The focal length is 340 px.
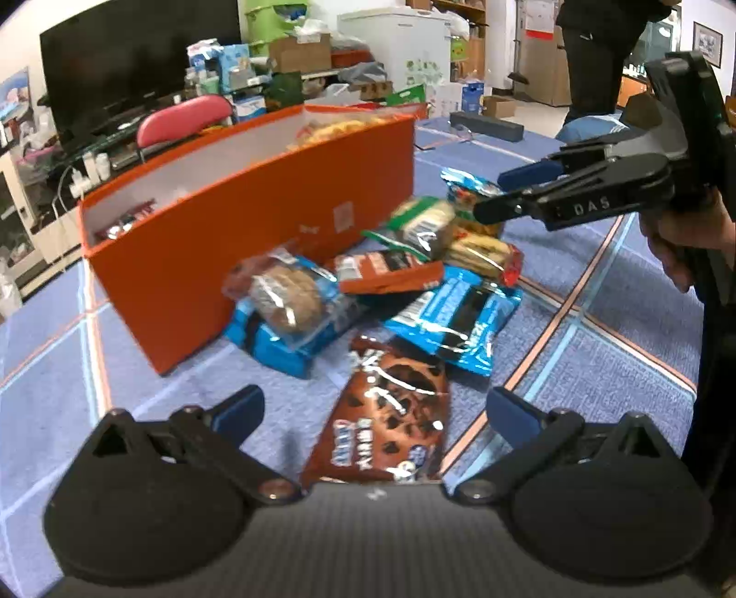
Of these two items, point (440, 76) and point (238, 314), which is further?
point (440, 76)

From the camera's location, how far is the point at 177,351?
0.20 m

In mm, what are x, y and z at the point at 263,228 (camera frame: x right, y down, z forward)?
(-78, -52, 217)

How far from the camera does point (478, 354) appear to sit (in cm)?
18.6

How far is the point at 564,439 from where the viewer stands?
7.0 cm

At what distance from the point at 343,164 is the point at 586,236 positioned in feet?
0.84

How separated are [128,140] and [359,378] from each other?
1.57 meters

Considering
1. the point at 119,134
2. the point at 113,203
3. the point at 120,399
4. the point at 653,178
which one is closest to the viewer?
the point at 653,178

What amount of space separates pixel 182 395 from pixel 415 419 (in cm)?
14.7

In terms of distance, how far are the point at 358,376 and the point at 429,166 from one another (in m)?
0.36

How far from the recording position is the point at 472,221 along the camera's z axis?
0.26 metres

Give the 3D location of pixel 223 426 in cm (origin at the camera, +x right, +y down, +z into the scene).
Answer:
(-5.1, 3.9, 9.8)

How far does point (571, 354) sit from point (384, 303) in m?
0.14

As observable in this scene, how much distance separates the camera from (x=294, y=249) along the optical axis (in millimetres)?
245

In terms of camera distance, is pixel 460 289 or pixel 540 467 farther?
pixel 460 289

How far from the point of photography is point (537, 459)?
0.211 feet

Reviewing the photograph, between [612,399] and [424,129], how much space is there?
577mm

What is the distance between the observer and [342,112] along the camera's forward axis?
324 millimetres

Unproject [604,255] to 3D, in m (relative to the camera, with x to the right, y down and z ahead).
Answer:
(0.221, -0.050, 0.283)

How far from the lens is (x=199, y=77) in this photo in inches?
43.35

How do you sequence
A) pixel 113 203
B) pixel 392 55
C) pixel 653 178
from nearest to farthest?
1. pixel 653 178
2. pixel 113 203
3. pixel 392 55

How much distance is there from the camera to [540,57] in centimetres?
288.4

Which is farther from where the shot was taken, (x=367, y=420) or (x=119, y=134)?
(x=119, y=134)
